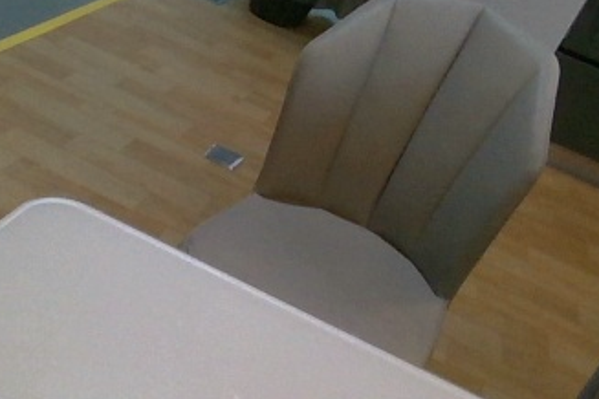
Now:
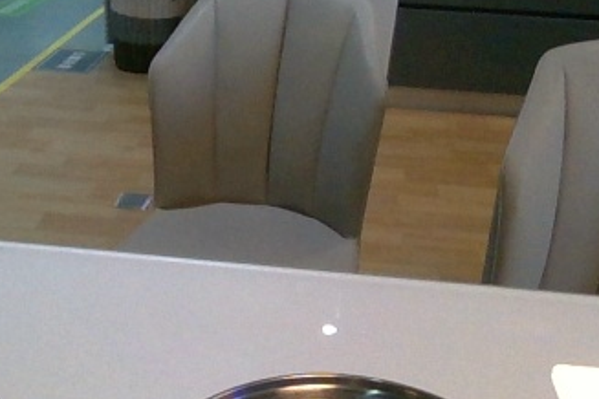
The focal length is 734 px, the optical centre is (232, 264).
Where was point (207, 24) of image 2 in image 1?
[378, 26]
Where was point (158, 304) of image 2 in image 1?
[250, 356]
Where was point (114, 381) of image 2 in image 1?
out of view
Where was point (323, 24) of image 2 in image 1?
[499, 69]
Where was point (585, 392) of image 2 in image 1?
out of view
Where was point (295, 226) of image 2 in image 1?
[389, 262]
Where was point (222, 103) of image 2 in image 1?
[361, 111]
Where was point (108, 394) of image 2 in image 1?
out of view
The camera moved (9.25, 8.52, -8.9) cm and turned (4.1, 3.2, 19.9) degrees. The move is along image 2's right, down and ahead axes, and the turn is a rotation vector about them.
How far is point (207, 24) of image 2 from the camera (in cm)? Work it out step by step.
Same point in image 1: (378, 26)
Lens distortion: small
Corrected for the turn = (378, 26) rotated by (-4.1, -3.2, -19.9) degrees = (256, 56)
Shift in x = 256 - 207 = 49 px
Pixels from centre = 256 - 232 = 24 px
Depth = (focal length · move right - pixels from centre · move ahead) / shift = (734 · 9.25 - 24 · (-8.9)) / 49 = (6789.5 - (-213.6)) / 49 = 7003.1 / 49 = 142.9 cm
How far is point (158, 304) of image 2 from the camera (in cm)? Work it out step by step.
Same point in image 1: (250, 356)
Lens distortion: small
Corrected for the turn = (250, 356) rotated by (-4.1, -3.2, -19.9) degrees = (249, 404)
Shift in y = 404 - 304 = 100 px
Pixels from centre = 404 - 264 = 140 px
Depth = (focal length · move down - pixels from centre · move ahead) / shift = (734 · 8.52 - 140 · (-8.9)) / 100 = (6253.68 - (-1246)) / 100 = 7499.68 / 100 = 75.0 cm
